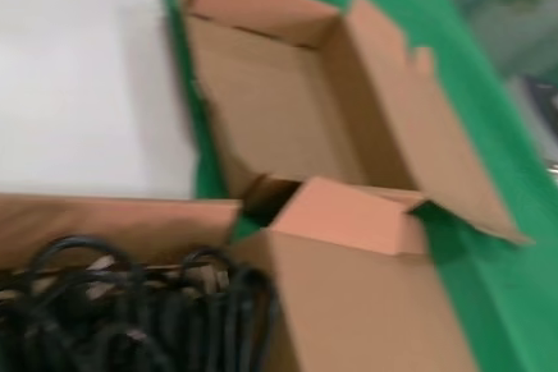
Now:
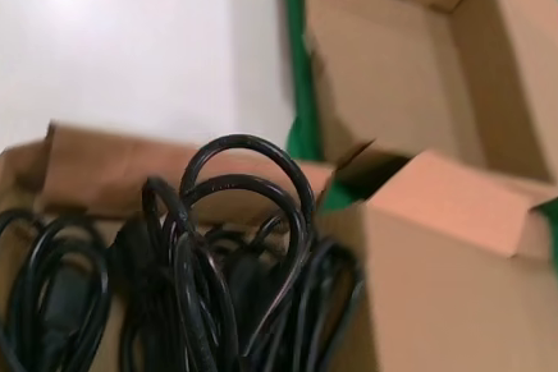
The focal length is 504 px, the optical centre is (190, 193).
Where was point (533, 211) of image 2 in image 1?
[407, 215]
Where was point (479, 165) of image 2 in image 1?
[359, 180]
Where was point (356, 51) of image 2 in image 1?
[242, 91]
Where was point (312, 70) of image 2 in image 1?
[206, 112]
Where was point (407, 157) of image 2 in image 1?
[298, 182]
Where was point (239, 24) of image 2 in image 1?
[136, 77]
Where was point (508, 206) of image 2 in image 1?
[386, 213]
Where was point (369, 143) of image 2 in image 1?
[265, 175]
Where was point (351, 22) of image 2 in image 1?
[234, 65]
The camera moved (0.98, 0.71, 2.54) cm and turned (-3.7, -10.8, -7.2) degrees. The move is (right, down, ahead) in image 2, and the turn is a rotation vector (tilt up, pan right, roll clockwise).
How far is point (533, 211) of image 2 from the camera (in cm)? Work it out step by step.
Same point in image 1: (407, 215)
Lens distortion: small
Corrected for the turn = (407, 215) rotated by (3.7, 10.8, 7.2) degrees = (527, 219)
Shift in y = 219 - 211 = 8 px, too small to triangulate
Depth by eye ≈ 42.4 cm
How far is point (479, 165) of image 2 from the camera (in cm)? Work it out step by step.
Same point in image 1: (359, 180)
Lens distortion: small
Corrected for the turn = (359, 180) rotated by (3.7, 10.8, 7.2) degrees = (476, 174)
Shift in y = 174 - 165 = 9 px, too small to triangulate
Depth by eye ≈ 44.2 cm
